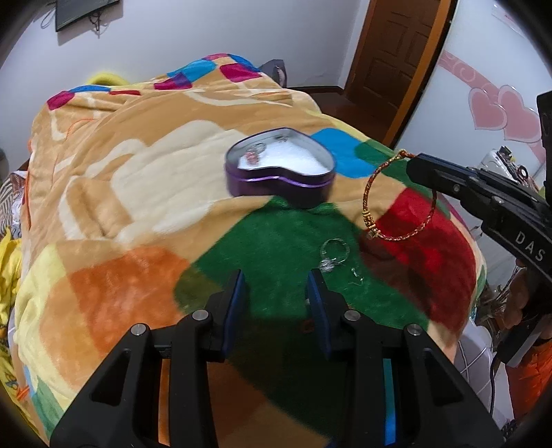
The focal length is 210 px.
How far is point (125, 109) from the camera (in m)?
0.232
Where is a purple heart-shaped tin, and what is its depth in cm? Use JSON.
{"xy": [279, 172], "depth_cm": 17.2}
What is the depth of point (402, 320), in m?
0.130
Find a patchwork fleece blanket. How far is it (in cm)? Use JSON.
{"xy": [138, 193], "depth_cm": 18.3}
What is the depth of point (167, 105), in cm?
24.9
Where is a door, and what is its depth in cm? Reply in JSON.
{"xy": [397, 59], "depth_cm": 112.3}
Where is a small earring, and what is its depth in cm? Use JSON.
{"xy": [356, 276], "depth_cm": 15.2}
